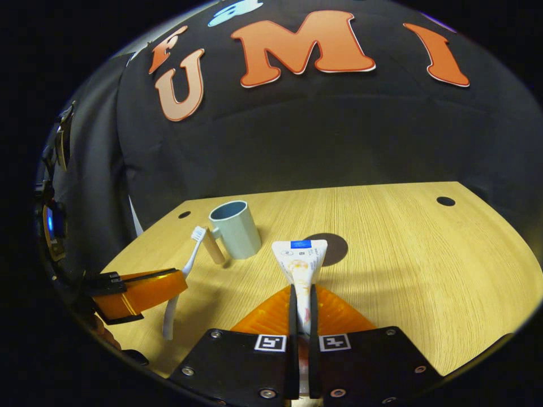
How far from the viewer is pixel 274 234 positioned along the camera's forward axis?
37.8 centimetres

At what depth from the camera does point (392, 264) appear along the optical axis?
0.705 ft

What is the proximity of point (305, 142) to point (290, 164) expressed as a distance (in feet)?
0.30

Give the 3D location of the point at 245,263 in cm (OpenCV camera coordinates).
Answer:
(-5.0, 12.3, 31.5)

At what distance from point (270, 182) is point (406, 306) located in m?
0.53

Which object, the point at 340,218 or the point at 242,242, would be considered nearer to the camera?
the point at 242,242

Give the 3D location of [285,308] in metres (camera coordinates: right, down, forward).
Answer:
(0.006, 0.075, 0.097)

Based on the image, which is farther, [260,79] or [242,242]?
[260,79]

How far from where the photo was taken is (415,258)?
0.669ft

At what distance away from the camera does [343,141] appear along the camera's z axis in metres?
0.43

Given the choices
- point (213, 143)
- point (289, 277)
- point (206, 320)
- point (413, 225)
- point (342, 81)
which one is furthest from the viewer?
point (213, 143)

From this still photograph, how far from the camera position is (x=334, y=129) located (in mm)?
416

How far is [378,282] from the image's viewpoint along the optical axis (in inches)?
7.69

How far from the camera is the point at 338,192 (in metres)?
0.49

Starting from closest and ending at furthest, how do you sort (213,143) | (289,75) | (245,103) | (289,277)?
1. (289,277)
2. (289,75)
3. (245,103)
4. (213,143)

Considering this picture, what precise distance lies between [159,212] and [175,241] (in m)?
0.47

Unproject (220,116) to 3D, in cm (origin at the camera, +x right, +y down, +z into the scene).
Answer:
(-17.0, -30.9, 49.4)

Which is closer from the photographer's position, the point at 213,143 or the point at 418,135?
the point at 418,135

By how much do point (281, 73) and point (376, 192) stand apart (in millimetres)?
454

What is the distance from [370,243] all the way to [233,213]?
0.869 feet

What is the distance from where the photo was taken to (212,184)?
0.69 m

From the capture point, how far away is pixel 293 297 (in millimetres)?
108

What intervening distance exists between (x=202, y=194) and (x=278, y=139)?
0.44 m
